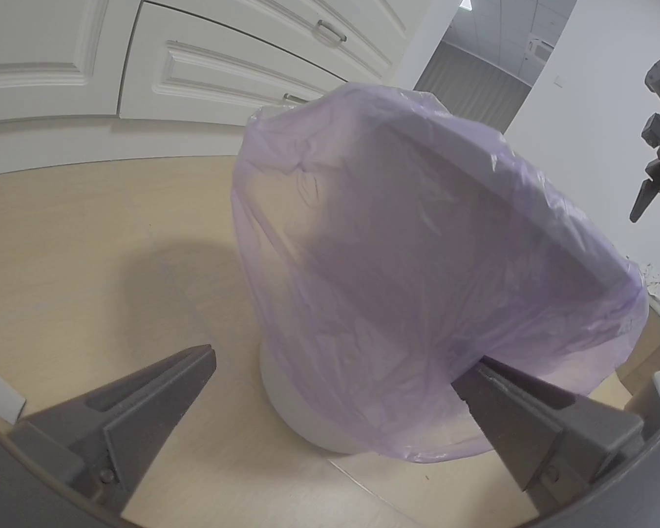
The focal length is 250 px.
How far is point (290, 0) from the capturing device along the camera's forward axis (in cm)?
31.5

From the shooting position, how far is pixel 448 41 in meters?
4.36

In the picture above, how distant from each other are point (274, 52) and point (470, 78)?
6.59 m

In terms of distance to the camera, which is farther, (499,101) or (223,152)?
(499,101)

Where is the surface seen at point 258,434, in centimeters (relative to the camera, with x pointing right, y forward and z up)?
(-6.0, 19.3, -14.7)

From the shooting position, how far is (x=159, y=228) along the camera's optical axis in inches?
11.59

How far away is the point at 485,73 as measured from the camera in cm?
426.9

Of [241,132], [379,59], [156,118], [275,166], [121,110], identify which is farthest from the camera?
[379,59]

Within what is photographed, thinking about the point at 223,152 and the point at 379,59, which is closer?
the point at 223,152

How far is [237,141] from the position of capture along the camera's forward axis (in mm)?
513

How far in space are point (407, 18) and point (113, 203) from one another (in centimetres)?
92.2

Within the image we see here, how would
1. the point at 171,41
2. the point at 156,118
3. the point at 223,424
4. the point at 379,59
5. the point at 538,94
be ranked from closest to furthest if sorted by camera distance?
the point at 223,424 < the point at 171,41 < the point at 156,118 < the point at 379,59 < the point at 538,94

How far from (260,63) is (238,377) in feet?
1.73

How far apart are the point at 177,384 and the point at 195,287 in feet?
0.73

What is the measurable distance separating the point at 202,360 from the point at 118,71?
16.79 inches

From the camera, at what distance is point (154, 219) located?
0.985ft

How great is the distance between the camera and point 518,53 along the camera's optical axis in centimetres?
317.0

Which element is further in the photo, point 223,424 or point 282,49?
point 282,49

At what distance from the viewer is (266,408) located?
0.21m

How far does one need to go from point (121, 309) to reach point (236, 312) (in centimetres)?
11.9

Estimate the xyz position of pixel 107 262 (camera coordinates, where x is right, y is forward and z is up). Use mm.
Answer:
(-245, 224, -6)

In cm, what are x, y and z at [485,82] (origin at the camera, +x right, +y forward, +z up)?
(368.4, 435.0, 406.7)

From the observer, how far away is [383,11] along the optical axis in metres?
0.48
